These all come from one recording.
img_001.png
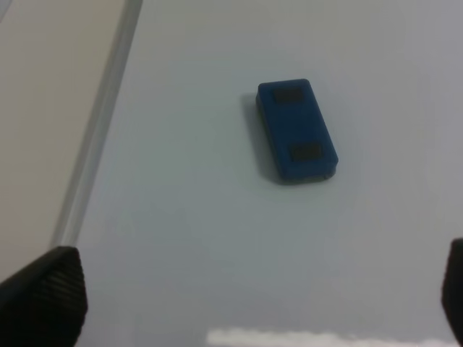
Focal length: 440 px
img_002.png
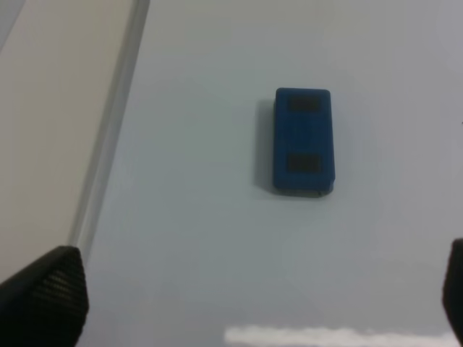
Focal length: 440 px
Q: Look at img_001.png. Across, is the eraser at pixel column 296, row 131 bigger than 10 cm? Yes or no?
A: no
